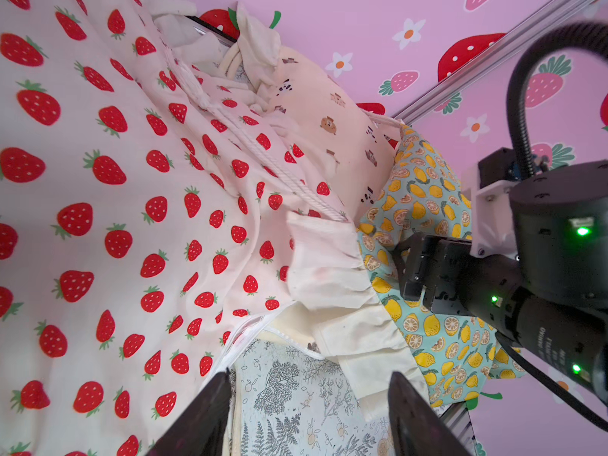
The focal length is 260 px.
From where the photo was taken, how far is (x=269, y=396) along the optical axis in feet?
1.043

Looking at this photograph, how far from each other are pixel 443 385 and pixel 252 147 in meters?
0.317

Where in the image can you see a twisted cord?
[271, 162]

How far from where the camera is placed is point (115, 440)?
16.9 cm

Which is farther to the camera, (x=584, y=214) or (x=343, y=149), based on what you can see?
(x=343, y=149)

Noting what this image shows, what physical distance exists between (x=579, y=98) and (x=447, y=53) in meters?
0.262

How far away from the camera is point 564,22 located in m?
0.486

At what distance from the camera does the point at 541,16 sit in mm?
495

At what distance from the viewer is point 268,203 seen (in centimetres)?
25.1

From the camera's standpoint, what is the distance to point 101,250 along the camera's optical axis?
0.160m

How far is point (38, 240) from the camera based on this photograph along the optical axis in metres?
0.141

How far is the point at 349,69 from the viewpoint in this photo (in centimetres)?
58.0

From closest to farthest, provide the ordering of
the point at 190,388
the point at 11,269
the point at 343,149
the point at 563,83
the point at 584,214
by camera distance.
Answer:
1. the point at 584,214
2. the point at 11,269
3. the point at 190,388
4. the point at 343,149
5. the point at 563,83

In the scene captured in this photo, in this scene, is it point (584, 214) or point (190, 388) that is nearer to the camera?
point (584, 214)

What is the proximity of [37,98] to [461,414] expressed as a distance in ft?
2.703

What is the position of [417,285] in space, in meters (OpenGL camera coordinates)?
(0.101, -0.048, -0.220)

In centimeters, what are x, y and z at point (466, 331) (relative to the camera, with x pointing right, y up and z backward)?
(18.0, -10.7, -27.0)

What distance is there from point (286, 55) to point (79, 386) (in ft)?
1.594
